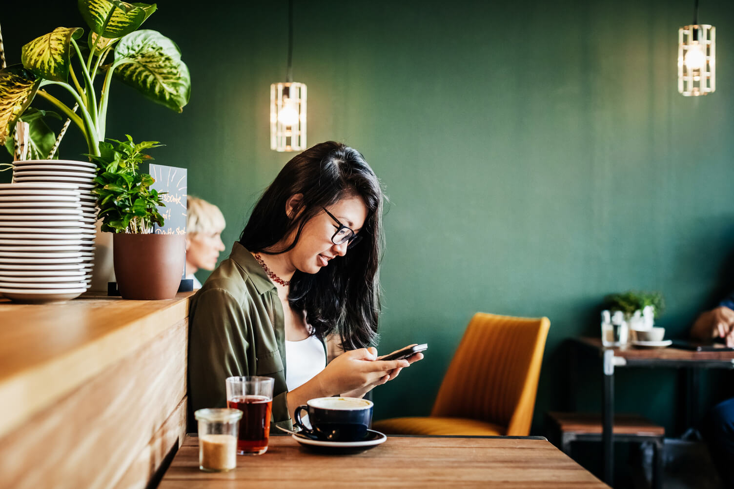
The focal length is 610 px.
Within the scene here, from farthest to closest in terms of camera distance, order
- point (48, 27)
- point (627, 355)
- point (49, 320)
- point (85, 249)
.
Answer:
point (48, 27) → point (627, 355) → point (85, 249) → point (49, 320)

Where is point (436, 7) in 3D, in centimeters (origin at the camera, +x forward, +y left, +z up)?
(384, -44, 149)

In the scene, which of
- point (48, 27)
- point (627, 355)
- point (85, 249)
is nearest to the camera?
point (85, 249)

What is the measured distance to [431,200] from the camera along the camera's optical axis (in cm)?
382

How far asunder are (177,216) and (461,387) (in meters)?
2.18

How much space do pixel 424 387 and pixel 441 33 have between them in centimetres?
222

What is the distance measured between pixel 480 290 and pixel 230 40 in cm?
219

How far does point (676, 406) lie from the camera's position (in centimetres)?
380

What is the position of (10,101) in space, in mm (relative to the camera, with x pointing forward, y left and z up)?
(1271, 740, 298)

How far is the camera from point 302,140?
3.46 m

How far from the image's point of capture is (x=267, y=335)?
1.53 metres

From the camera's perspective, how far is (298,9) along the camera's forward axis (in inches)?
149

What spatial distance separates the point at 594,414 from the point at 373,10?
2.79m

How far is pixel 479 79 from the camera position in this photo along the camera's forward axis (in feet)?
12.6

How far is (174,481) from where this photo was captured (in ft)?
3.09

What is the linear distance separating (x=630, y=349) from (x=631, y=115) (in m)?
1.55

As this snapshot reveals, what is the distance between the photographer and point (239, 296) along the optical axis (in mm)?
1476

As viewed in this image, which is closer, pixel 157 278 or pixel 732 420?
pixel 157 278

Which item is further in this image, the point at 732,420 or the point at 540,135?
the point at 540,135

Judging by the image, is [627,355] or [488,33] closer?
[627,355]

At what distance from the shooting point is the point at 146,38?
1.62 meters

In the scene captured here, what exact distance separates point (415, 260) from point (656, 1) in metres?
2.24

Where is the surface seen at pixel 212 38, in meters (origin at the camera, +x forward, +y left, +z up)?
(3.77, 0.95, 1.27)
